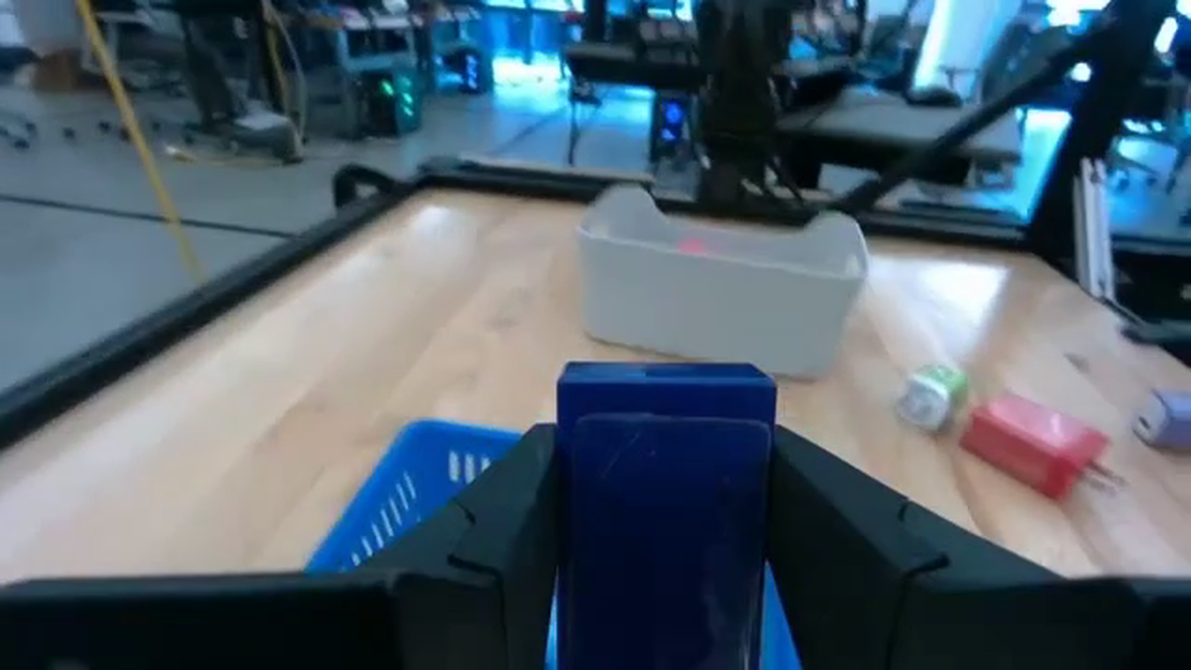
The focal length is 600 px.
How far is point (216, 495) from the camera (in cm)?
29.7
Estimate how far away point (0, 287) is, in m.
2.085
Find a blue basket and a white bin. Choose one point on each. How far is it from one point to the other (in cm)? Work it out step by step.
Blue basket: pixel (440, 455), depth ≈ 26.3 cm
White bin: pixel (700, 291), depth ≈ 40.3 cm
Difference in the image plane ≈ 16.0 cm
Depth difference = 40.3 - 26.3 = 14.0 cm
Straight-line distance = √(difference in the image plane² + depth difference²) = √(16.0² + 14.0²) = 21.3 cm
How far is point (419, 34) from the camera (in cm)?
422.0
